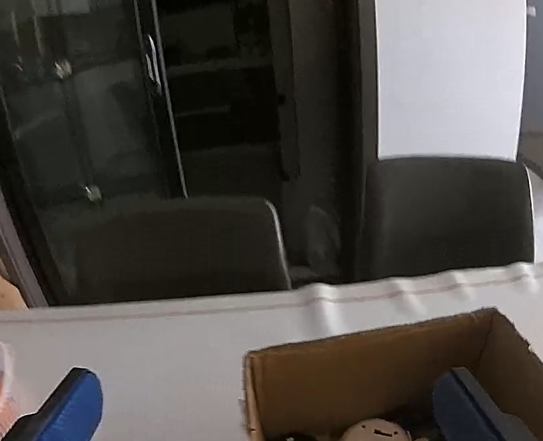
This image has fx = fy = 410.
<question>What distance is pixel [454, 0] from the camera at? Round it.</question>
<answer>Around 1.1 m</answer>
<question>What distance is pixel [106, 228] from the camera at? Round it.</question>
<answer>Around 0.7 m</answer>
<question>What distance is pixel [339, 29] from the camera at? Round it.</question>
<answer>Around 1.4 m</answer>
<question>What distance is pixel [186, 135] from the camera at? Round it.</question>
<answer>Around 1.7 m</answer>
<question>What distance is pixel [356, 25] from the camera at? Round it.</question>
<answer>Around 1.2 m</answer>
